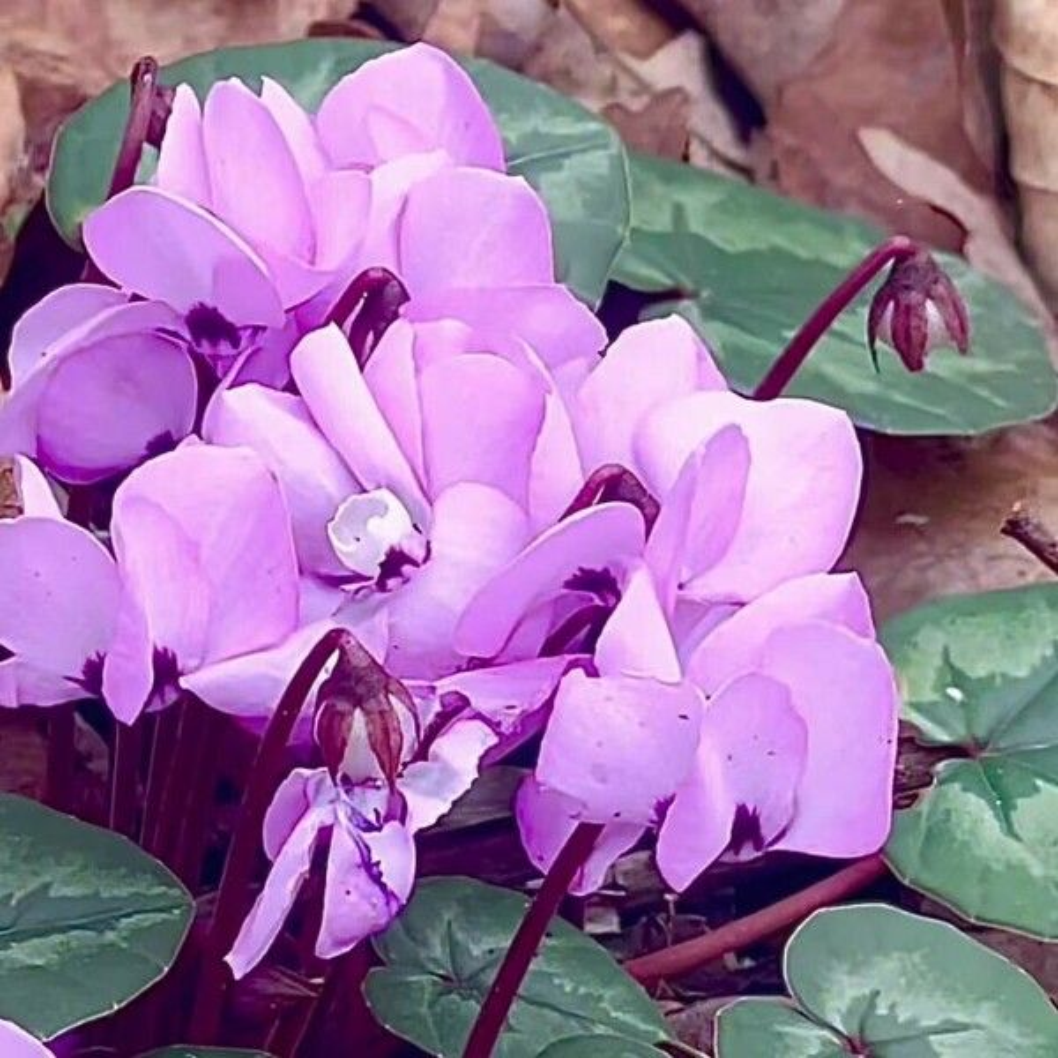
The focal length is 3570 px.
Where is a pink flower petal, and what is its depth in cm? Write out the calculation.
Pixel: (838, 736)
Edges: (827, 625), (852, 856)
Size in pixels = sqrt((852 - 827)^2 + (856 - 625)^2) = 232 px
Physical size ≈ 2.0 cm
Distance from the camera = focal length * physical size / size in pixels = 3570 * 2.0 / 232 = 30.8 cm
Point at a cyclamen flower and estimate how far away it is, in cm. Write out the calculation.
Pixel: (362, 806)
Edges: (242, 976), (415, 704)
Size in pixels = sqrt((415 - 242)^2 + (976 - 704)^2) = 322 px
Physical size ≈ 2.6 cm
Distance from the camera = focal length * physical size / size in pixels = 3570 * 2.6 / 322 = 28.8 cm
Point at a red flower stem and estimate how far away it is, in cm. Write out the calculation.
Pixel: (251, 840)
Edges: (191, 1037), (332, 628)
Size in pixels = sqrt((332 - 191)^2 + (1037 - 628)^2) = 433 px
Physical size ≈ 3.8 cm
Distance from the camera = focal length * physical size / size in pixels = 3570 * 3.8 / 433 = 31.3 cm
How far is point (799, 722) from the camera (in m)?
0.299
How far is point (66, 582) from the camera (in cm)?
30.3
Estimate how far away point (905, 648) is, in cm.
40.7
